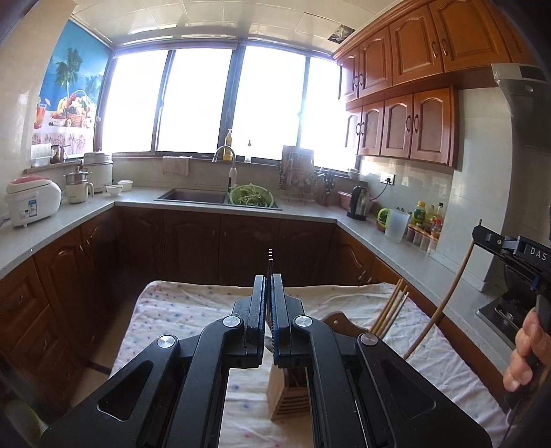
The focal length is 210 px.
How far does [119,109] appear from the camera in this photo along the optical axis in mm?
1475

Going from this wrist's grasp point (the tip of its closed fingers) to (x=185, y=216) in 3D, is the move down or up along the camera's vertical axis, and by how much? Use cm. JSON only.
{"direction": "up", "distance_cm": 9.3}

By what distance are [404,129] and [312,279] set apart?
1160 mm

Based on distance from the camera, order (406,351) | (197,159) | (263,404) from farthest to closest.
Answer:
(197,159)
(406,351)
(263,404)

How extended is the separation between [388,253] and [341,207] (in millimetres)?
872

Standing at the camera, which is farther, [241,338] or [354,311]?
[354,311]

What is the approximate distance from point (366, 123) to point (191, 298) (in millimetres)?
1629

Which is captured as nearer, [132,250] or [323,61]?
[132,250]

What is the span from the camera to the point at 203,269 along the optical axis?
1.29 metres

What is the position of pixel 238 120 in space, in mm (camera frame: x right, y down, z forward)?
(-231, -931, 1704)

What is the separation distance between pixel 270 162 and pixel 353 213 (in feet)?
2.67

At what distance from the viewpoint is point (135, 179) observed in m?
1.54

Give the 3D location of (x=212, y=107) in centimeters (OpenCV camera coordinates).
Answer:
(-46.5, -106.3, 164.8)

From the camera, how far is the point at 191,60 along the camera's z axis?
146.1 cm

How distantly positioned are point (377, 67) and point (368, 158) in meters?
0.96

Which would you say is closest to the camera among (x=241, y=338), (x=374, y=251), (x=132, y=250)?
(x=241, y=338)

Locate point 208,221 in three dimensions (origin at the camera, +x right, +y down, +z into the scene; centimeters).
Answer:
(-32.9, -2.6, 120.1)

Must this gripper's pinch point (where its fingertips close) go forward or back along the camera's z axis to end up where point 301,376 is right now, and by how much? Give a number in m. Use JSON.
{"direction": "forward", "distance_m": 0.082}

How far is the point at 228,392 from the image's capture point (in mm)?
269

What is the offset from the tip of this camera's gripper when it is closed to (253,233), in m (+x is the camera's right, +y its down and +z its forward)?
(-0.068, 0.008, 1.130)

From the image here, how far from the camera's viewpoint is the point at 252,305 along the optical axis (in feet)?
0.30

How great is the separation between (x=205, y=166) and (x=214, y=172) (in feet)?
0.29

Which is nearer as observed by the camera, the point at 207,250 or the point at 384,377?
the point at 384,377

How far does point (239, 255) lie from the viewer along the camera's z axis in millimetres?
1293

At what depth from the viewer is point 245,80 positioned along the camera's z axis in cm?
160.2

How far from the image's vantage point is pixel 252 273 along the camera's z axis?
1343 millimetres

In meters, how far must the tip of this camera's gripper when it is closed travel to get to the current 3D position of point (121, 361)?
0.37
